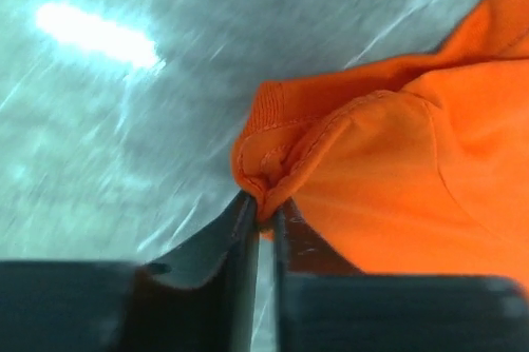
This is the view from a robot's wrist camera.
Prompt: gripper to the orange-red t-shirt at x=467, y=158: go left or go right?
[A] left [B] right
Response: [B]

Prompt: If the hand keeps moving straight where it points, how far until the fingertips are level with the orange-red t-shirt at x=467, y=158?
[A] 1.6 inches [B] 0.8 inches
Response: [B]

